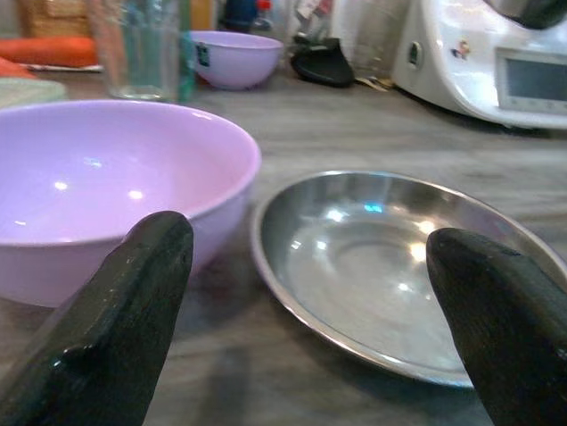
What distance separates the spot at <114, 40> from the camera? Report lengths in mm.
~301 mm
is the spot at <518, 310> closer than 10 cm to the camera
Yes
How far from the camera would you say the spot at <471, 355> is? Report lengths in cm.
~8.0 cm
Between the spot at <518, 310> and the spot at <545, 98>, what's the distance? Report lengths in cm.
~50.3 cm
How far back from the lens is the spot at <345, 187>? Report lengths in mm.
~224 mm
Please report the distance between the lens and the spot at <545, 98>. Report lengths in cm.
~44.8 cm
